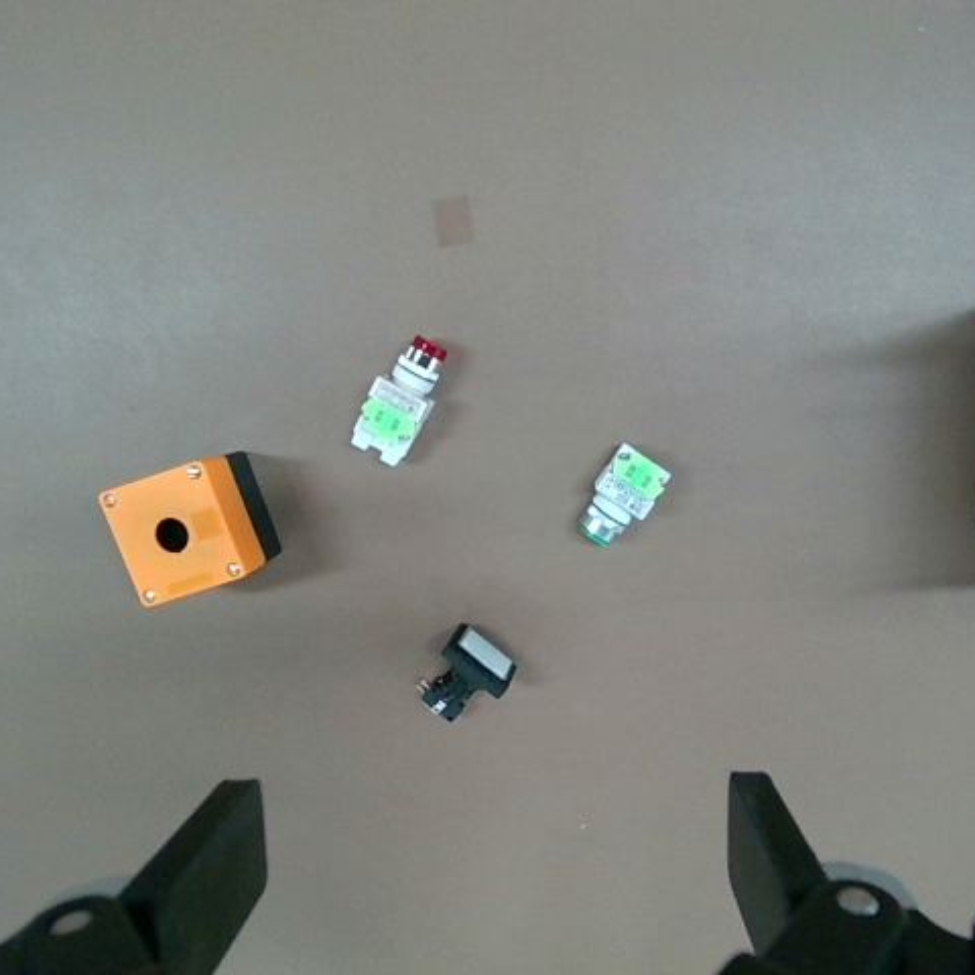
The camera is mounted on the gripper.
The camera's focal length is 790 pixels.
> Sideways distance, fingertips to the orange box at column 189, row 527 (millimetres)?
left by 212 millimetres
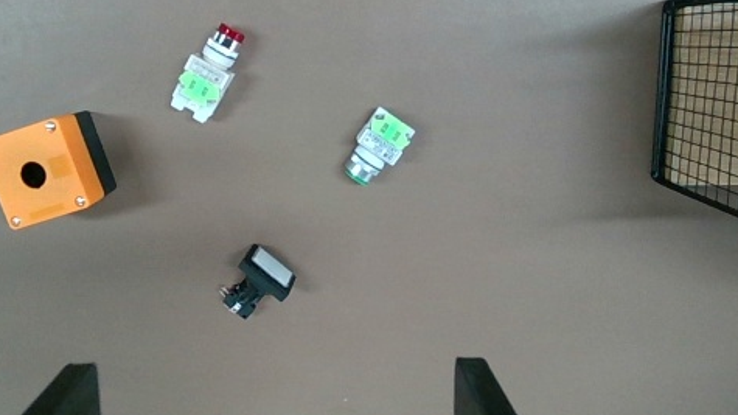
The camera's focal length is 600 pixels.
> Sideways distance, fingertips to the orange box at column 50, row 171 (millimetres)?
left by 206 millimetres
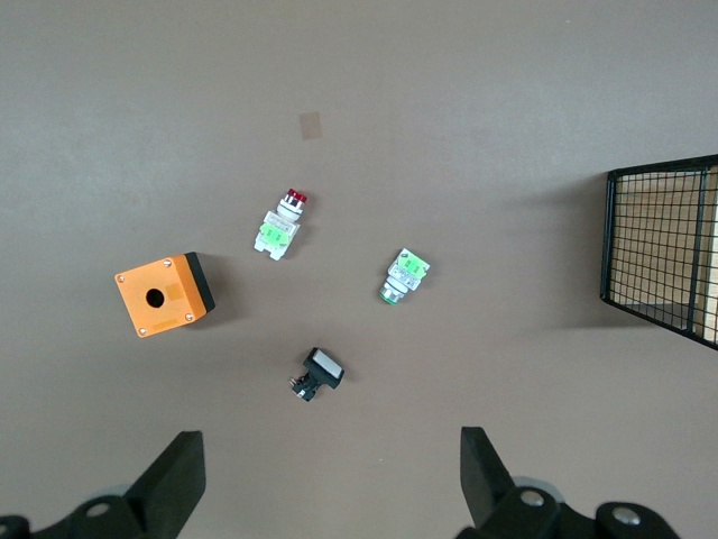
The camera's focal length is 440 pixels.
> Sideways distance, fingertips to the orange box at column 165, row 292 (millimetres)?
left by 210 millimetres
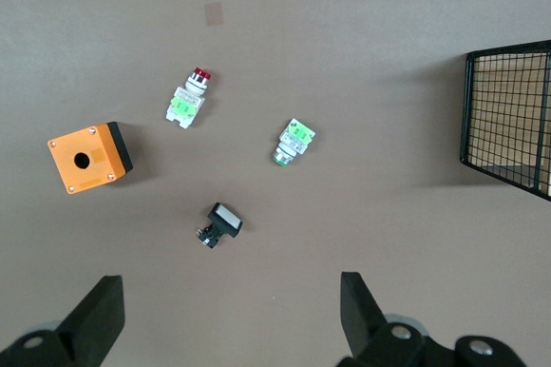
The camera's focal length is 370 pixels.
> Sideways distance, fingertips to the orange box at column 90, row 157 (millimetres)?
left by 210 millimetres
